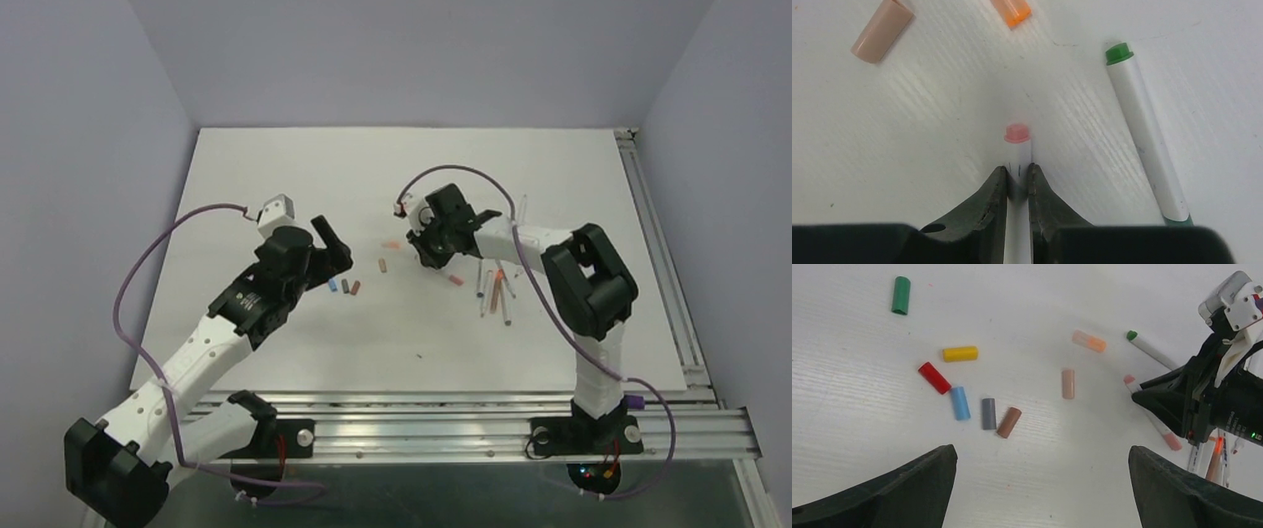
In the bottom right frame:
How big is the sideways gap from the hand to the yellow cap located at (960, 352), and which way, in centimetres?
Left: 8.0 centimetres
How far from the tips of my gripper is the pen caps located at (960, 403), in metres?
Approx. 0.166 metres
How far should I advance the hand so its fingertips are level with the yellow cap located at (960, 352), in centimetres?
Approx. 14.9 centimetres
